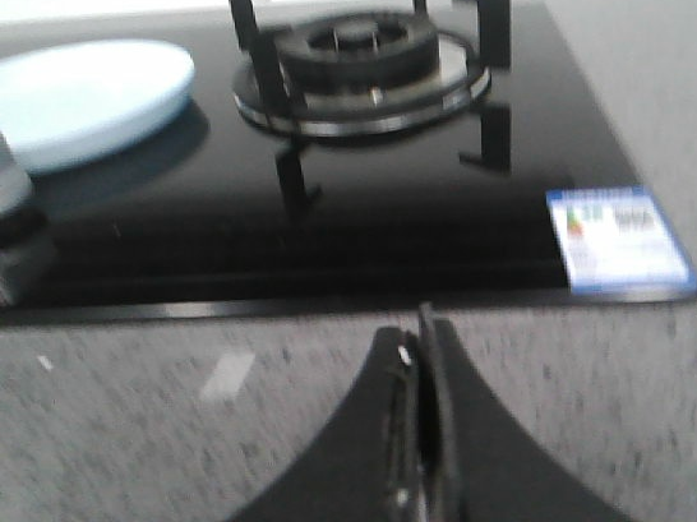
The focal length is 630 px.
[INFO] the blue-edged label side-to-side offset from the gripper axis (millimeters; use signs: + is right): +83
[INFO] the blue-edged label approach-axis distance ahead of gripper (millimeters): 135
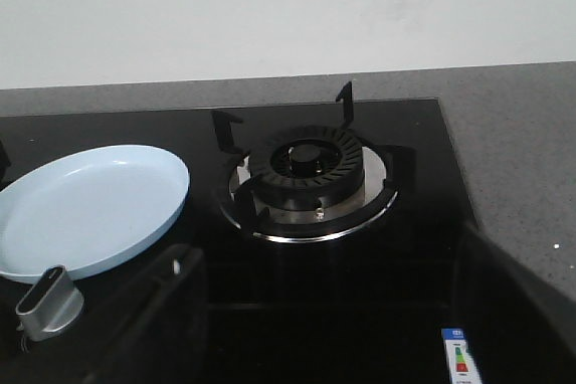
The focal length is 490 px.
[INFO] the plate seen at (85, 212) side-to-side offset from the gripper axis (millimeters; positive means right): -223
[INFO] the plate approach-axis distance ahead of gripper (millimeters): 313
